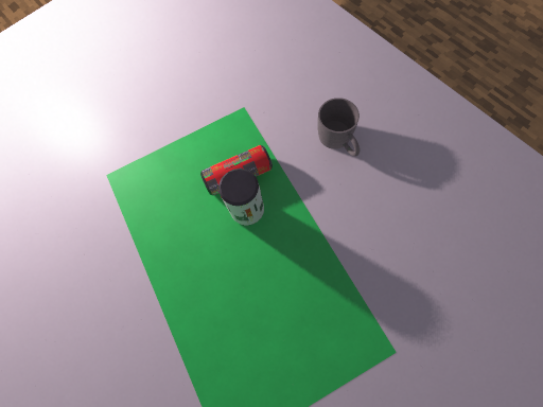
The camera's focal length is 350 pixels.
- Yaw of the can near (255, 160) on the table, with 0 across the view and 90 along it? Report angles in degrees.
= 25
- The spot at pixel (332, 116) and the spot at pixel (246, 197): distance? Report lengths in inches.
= 11
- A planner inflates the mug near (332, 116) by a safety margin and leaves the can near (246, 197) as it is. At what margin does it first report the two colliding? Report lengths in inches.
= 7
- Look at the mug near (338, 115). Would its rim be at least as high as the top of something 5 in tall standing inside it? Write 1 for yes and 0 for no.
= 0
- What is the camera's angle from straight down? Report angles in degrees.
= 20
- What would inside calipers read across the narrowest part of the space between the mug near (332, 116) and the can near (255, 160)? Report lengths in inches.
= 4
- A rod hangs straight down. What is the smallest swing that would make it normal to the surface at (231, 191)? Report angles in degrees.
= 0
